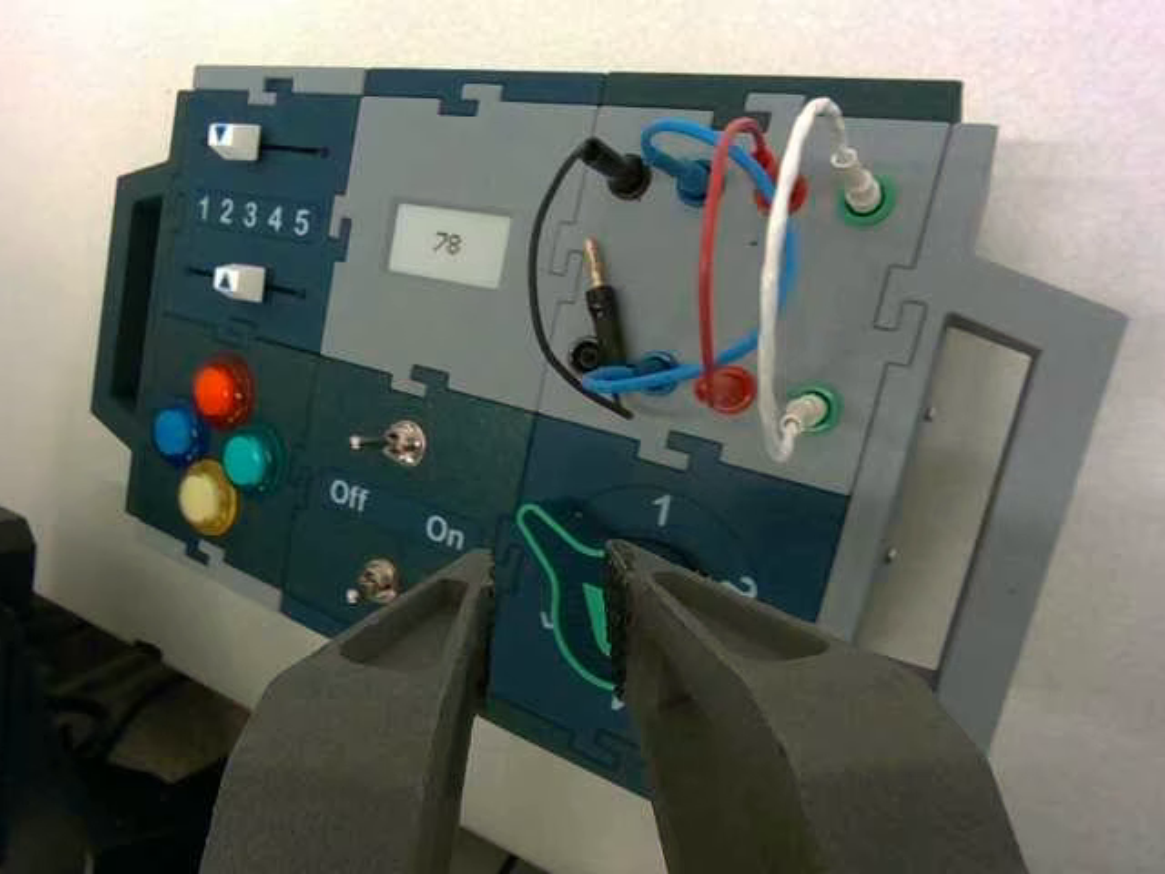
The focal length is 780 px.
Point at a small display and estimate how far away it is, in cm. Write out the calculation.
Pixel: (448, 241)
Edge pixels: (444, 279), (455, 209)
Size in the image = √((455 − 444)² + (279 − 209)²) = 71 px
Real size ≈ 2.4 cm
Distance = focal length × real size / size in the image = 780 × 2.4 / 71 = 26.4 cm
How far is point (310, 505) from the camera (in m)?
0.309
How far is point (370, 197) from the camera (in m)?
0.287
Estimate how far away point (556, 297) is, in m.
0.251
